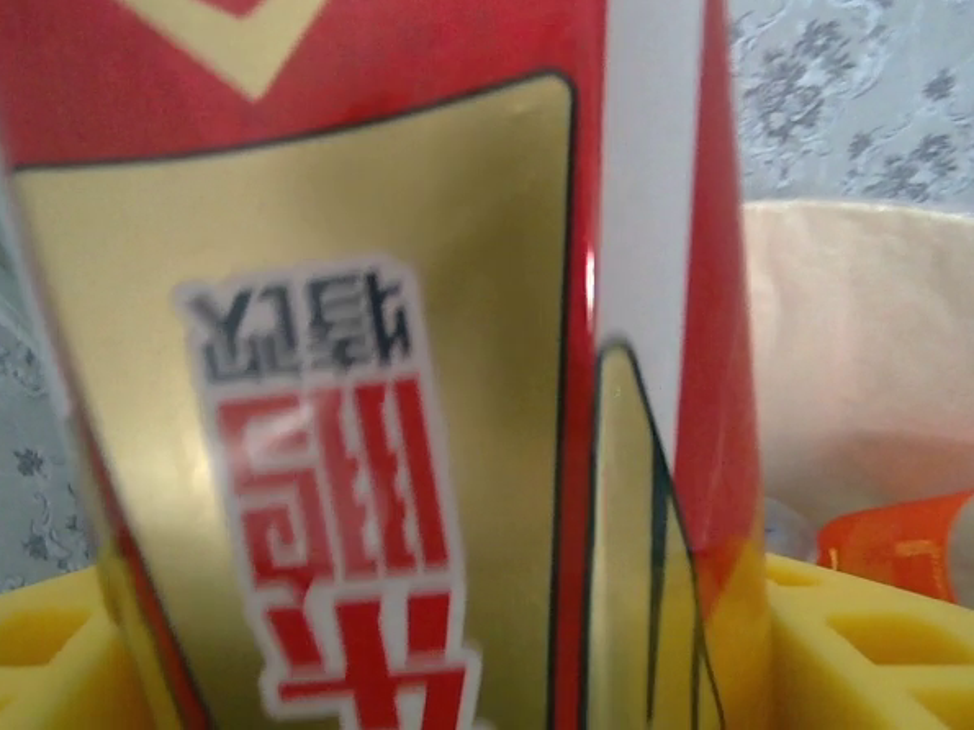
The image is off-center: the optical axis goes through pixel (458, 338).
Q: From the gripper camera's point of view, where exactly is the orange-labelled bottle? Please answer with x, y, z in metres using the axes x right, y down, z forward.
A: (0.145, 0.066, 0.204)
